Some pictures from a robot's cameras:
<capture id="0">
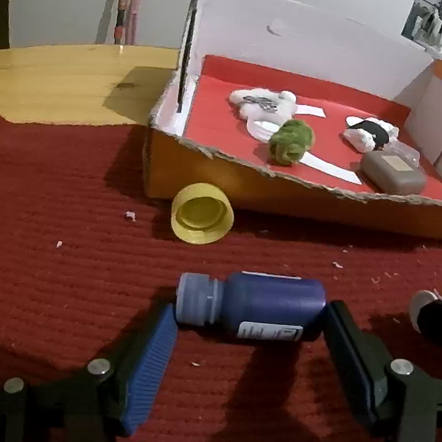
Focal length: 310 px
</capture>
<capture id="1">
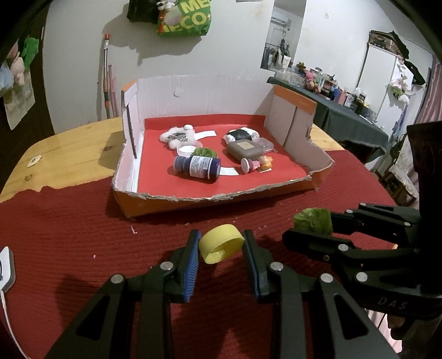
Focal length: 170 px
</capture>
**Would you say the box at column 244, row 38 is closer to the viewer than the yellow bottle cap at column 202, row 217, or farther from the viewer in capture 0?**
Farther.

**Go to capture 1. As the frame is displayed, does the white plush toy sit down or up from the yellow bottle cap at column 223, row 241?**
Up.

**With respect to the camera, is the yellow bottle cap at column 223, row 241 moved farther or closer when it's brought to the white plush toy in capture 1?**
Farther.

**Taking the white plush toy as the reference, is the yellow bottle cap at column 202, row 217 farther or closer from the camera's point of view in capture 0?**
Closer.

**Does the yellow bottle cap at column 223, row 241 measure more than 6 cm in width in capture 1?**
No.

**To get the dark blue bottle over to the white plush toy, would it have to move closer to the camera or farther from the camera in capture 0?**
Farther.

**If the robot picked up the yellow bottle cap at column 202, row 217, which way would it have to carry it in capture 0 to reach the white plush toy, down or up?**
Up.

